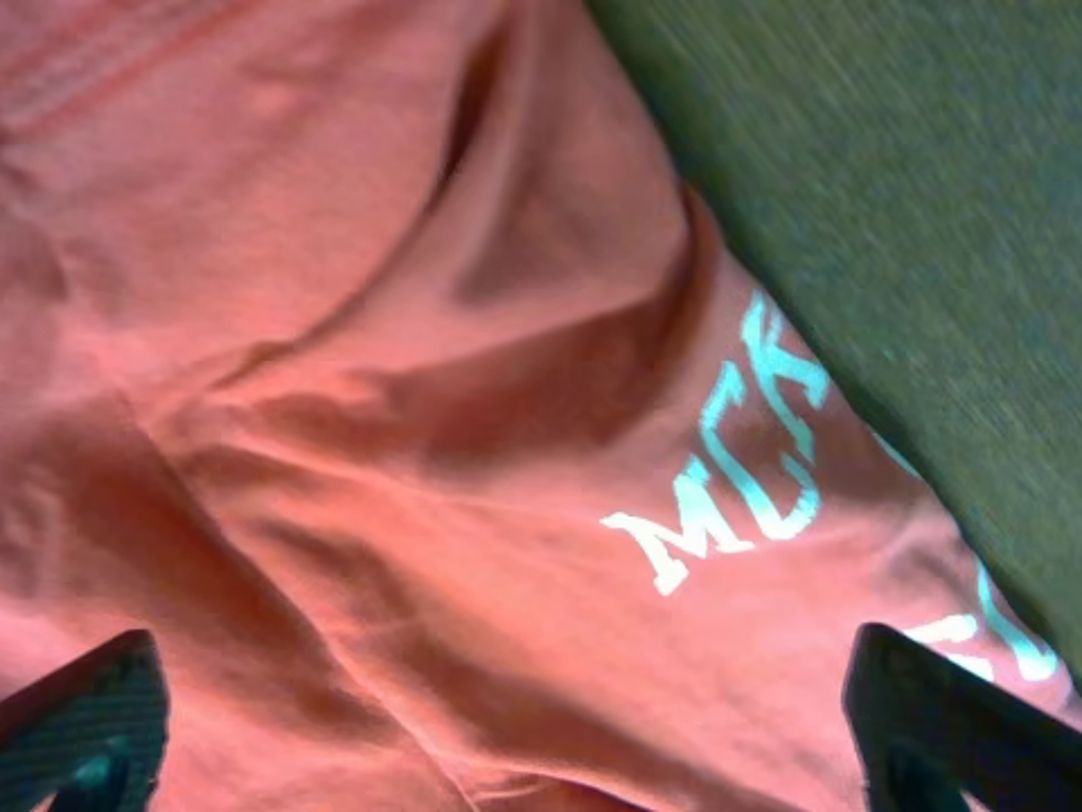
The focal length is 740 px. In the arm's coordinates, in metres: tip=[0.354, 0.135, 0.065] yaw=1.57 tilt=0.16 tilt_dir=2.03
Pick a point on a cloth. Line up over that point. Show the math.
Cloth: pixel (352, 386)
Going straight down, the gripper lands at: (460, 436)
Offset right in the picture ≈ -0.022 m
Offset up in the picture ≈ 0.012 m
Picture right, in the arm's axes = (cos(yaw), sin(yaw)) = (cos(1.57), sin(1.57)) = (0.001, 1.000)
Picture up, in the arm's axes = (-sin(yaw), cos(yaw)) = (-1.000, 0.001)
Move = offset right · picture right + offset up · picture up = -0.022 · (0.001, 1.000) + 0.012 · (-1.000, 0.001) = (-0.012, -0.022) m
Goal = tip + move = (0.354, 0.135) + (-0.012, -0.022) = (0.342, 0.113) m
Length of the move = √((-0.012)² + (-0.022)²) = 0.025 m
Lined up already (within 0.02 m)? 0.025 ≥ 0.02, so no
